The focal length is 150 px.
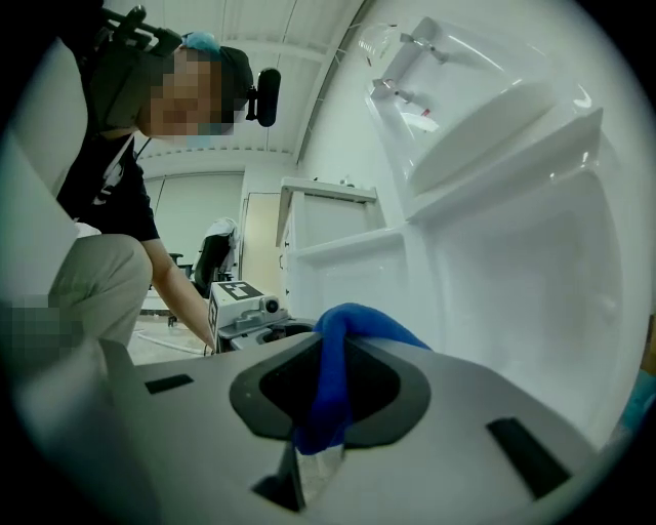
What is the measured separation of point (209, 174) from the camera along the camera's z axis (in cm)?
234.6

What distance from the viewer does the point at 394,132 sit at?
0.253 metres

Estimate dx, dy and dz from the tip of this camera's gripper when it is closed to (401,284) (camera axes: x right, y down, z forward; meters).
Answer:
(0.138, -0.005, 0.162)

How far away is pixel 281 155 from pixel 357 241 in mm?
3222

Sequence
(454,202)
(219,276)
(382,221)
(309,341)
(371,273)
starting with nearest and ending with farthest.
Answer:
1. (309,341)
2. (454,202)
3. (371,273)
4. (382,221)
5. (219,276)

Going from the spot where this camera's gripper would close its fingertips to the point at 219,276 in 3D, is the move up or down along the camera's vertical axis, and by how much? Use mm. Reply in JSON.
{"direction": "down", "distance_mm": 159}

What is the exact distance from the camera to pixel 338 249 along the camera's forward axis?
0.320 m

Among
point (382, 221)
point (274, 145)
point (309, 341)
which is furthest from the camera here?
point (274, 145)

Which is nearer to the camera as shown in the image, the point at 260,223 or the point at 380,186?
the point at 380,186

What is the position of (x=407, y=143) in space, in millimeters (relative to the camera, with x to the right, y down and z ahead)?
(150, -224, 240)

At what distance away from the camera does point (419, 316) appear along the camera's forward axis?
8.76 inches

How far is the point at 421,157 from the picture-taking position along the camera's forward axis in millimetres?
164

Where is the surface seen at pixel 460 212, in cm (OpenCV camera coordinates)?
(18.4, -6.4, 17.5)

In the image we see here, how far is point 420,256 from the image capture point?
0.230 meters

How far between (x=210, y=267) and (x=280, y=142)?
2.516 meters

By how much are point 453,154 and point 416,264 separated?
6.50 inches

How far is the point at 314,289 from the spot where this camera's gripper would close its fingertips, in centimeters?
25.8

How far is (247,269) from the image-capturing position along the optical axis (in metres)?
1.760

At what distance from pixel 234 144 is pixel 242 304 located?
11.678 feet

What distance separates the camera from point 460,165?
0.133 meters

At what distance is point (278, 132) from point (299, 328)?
3226mm

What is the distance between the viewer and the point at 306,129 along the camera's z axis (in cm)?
208.3

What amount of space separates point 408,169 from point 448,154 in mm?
103

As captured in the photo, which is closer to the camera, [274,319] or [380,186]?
[274,319]

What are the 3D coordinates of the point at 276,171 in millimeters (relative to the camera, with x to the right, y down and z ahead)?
(-961, -1562, 2493)

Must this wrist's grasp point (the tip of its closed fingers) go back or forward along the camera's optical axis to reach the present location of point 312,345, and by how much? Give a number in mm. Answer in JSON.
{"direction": "back", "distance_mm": 22}

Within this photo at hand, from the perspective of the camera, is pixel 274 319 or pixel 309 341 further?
pixel 274 319
